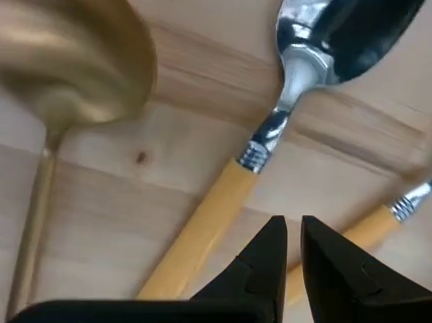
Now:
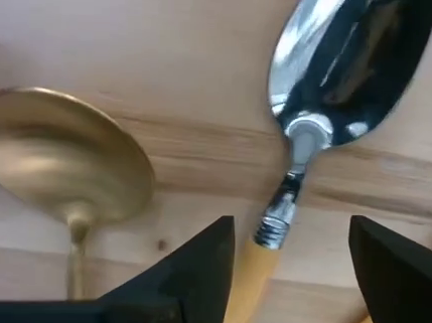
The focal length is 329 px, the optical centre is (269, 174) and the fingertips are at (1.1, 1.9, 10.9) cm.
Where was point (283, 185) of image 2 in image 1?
[271, 116]
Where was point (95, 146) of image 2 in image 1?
[101, 29]
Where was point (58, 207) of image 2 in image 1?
[39, 99]
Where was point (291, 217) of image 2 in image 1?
[273, 147]
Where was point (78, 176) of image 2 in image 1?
[71, 61]
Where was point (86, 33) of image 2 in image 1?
out of view
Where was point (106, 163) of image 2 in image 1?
[108, 51]
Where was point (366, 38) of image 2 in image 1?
out of view
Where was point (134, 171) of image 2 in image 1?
[136, 65]
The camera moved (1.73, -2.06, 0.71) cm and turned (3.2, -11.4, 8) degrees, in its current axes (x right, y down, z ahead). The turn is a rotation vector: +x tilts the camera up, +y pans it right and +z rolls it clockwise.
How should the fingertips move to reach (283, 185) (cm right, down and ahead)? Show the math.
Match in image 1: (271, 116)
Lens distortion: small
With the camera's turn undone = (271, 116) rotated by (-3.2, 11.4, -8) degrees = (330, 130)
Shift in y = 130 − 185 = -55 px
Pixels from centre = 130 − 174 = -44 px
Depth = (focal length × move down − pixels from centre × move ahead) / shift = (329 × (-2.06) − (-44) × 0.71) / (-55) = (-677.74 − (-31.24)) / (-55) = -646.5 / (-55) = 11.8 cm
Right of the camera = (x − centre x) × depth / focal length = (283 − 269) × 11.8 / 329 = 0.5 cm
Down from the camera = (y − centre y) × depth / focal length = (185 − 174) × 11.8 / 329 = 0.4 cm
From the fingertips = (right, down, depth) − fingertips = (0.5, 0.4, 11.8) − (1.1, 1.9, 10.9) = (-0.6, -1.5, 0.9) cm
Between the fingers? maybe
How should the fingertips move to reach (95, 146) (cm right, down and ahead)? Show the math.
Match in image 1: (101, 29)
Lens distortion: small
With the camera's turn undone = (101, 29) rotated by (-3.2, 11.4, -8) degrees = (164, 79)
Shift in x = 164 − 95 = 69 px
Pixels from centre = 164 − 269 = -105 px
Depth = (focal length × move right − pixels from centre × move ahead) / shift = (329 × 1.73 − (-105) × 0.71) / 69 = (569.17 − (-74.55)) / 69 = 643.72 / 69 = 9.3 cm
Right of the camera = (x − centre x) × depth / focal length = (95 − 269) × 9.3 / 329 = -4.9 cm
Down from the camera = (y − centre y) × depth / focal length = (146 − 174) × 9.3 / 329 = -0.8 cm
From the fingertips = (right, down, depth) − fingertips = (-4.9, -0.8, 9.3) − (1.1, 1.9, 10.9) = (-6.0, -2.7, -1.6) cm
Between the fingers? no
